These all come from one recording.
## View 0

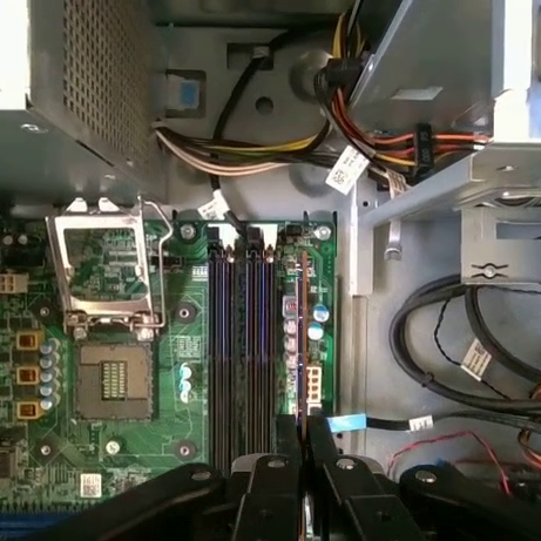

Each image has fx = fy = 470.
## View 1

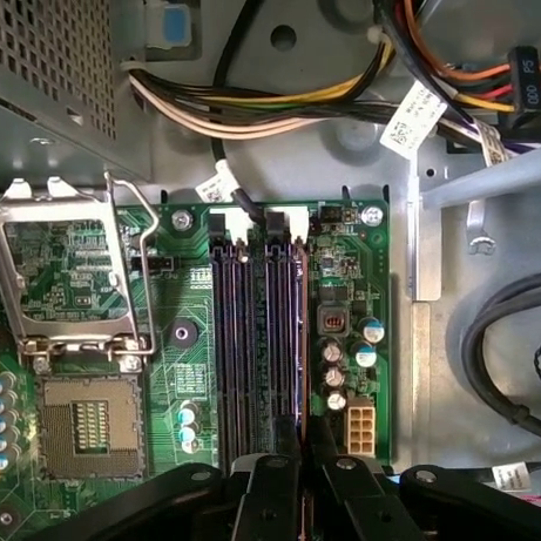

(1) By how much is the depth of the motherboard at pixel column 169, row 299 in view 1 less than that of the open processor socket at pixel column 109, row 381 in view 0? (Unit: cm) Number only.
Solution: 6.9
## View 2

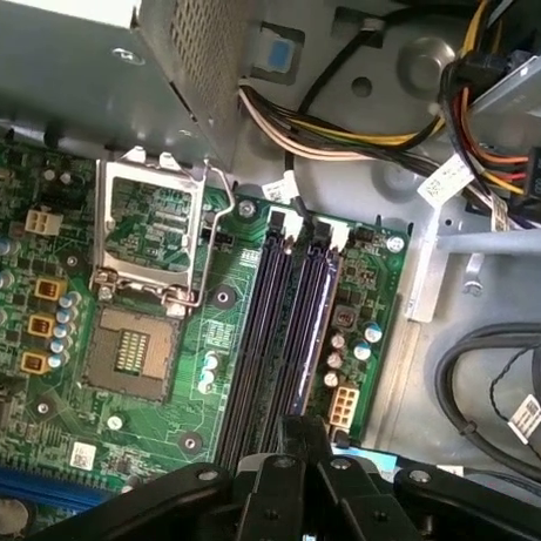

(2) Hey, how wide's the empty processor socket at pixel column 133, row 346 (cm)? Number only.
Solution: 4.1
